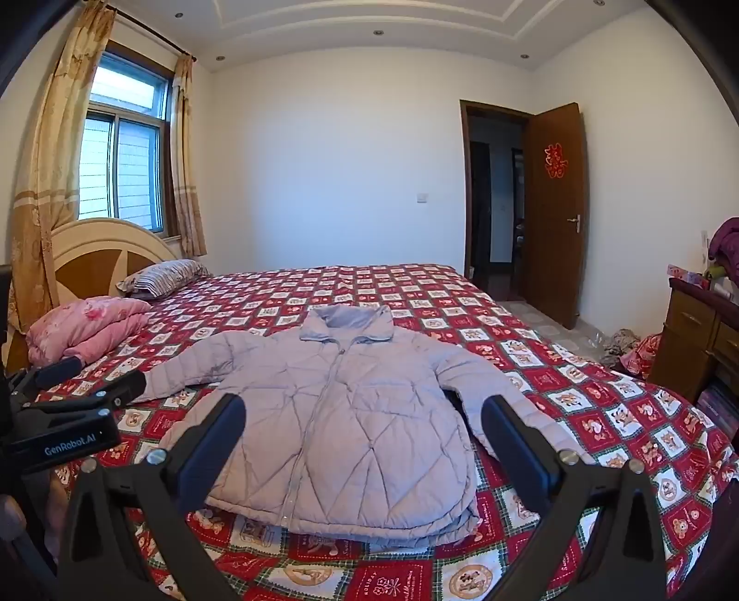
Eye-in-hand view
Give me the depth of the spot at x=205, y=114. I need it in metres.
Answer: The spot at x=205, y=114 is at a depth of 1.904 metres.
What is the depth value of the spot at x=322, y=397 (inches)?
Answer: The distance from the camera to the spot at x=322, y=397 is 19.9 inches.
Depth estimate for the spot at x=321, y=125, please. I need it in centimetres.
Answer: The spot at x=321, y=125 lies at roughly 212.0 centimetres from the camera.
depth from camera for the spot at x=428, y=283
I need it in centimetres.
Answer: The z-distance from the camera to the spot at x=428, y=283 is 129.3 centimetres.
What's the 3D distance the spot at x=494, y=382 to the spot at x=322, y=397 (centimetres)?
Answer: The segment joining the spot at x=494, y=382 and the spot at x=322, y=397 has a length of 33.4 centimetres.
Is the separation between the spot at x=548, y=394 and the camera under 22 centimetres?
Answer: No
